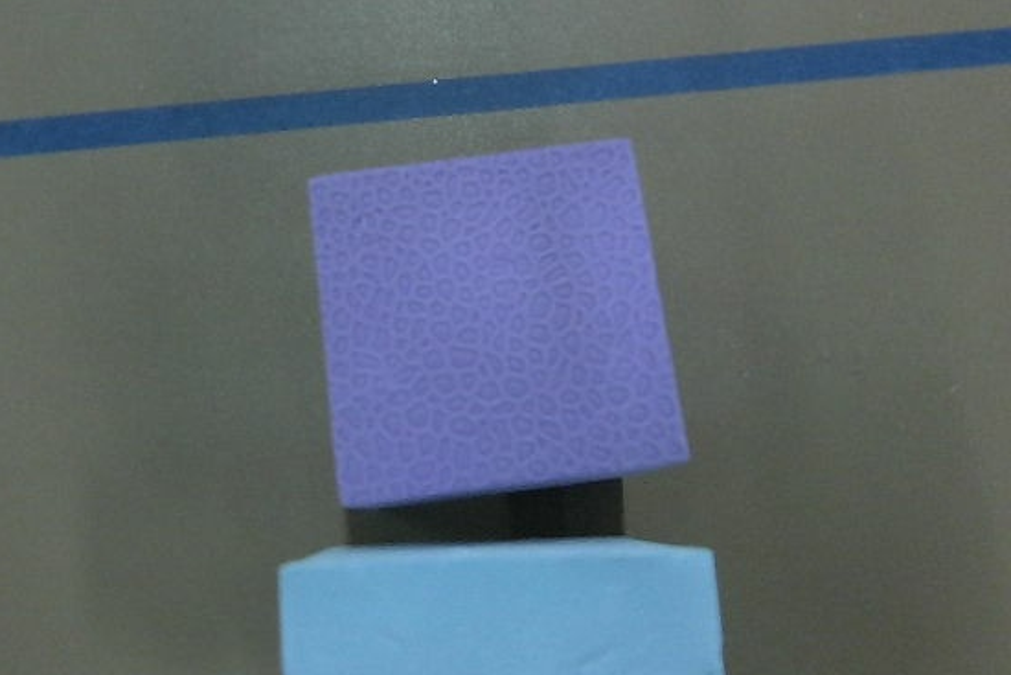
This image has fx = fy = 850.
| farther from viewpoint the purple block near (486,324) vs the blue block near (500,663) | The purple block. |
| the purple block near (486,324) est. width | 6.0 cm. |
